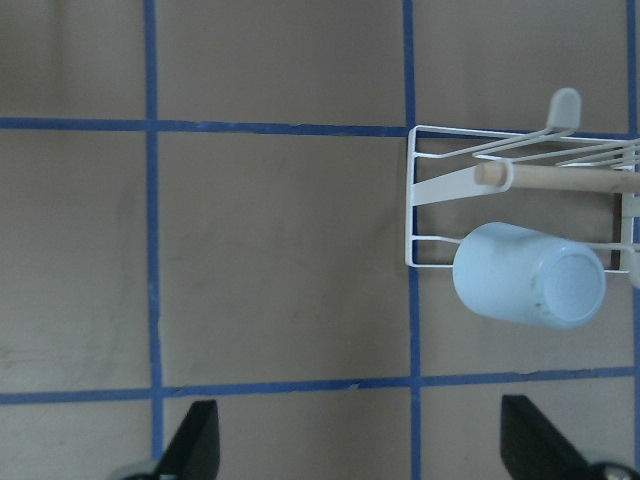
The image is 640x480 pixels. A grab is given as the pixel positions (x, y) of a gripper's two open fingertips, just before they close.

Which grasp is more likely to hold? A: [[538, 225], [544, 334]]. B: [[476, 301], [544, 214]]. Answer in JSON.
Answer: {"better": "A", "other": "slips"}

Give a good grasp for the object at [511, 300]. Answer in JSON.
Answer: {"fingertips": [[527, 339], [542, 219]]}

